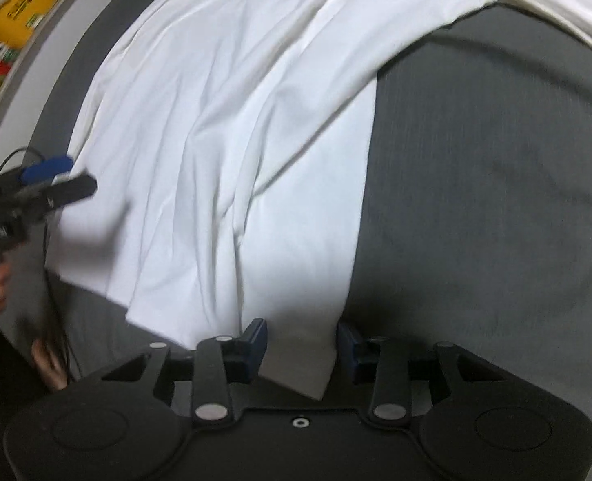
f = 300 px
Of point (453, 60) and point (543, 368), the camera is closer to point (543, 368).
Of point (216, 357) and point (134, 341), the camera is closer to point (216, 357).
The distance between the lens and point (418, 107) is 16 centimetres.
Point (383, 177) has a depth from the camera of 16 centimetres.
